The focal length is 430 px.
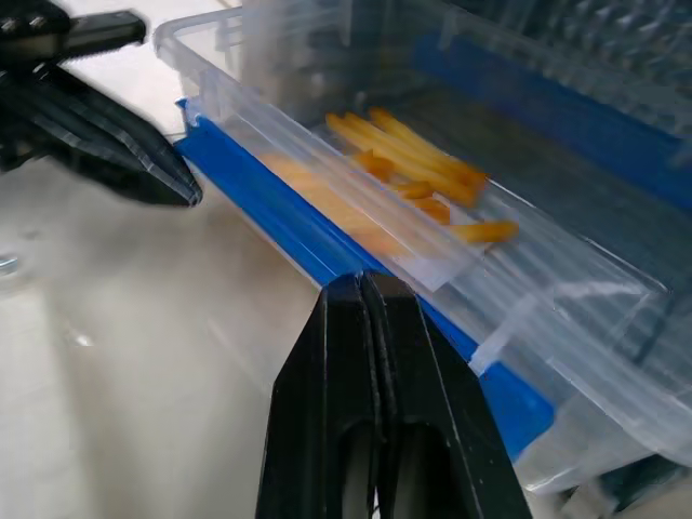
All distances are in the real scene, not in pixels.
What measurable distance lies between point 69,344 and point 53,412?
0.031 meters

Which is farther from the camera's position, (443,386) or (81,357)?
(81,357)

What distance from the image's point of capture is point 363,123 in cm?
22.6

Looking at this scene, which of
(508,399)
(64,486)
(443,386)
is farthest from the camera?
(64,486)

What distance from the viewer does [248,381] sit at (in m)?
0.179

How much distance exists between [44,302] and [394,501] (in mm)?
196

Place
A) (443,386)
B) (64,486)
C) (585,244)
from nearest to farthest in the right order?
1. (443,386)
2. (64,486)
3. (585,244)

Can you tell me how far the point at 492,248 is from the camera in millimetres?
193

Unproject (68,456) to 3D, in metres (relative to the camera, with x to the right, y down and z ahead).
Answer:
(-0.096, 0.070, 0.150)

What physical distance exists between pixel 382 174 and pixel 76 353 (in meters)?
0.157

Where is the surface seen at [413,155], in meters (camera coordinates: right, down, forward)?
(0.037, -0.052, 0.212)

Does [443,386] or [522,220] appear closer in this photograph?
[443,386]

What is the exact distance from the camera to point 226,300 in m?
0.207

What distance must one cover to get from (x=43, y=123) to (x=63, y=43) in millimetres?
36

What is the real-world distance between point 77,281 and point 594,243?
246 mm

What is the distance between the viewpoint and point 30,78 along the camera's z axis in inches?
5.76

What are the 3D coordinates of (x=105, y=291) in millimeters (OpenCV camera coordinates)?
(-111, 16, 202)

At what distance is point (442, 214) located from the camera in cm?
19.7

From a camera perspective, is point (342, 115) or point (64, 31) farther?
point (342, 115)

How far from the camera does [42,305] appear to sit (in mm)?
193

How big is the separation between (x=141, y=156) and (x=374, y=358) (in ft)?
0.411

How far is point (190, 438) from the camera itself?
15.9cm

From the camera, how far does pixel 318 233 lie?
139mm
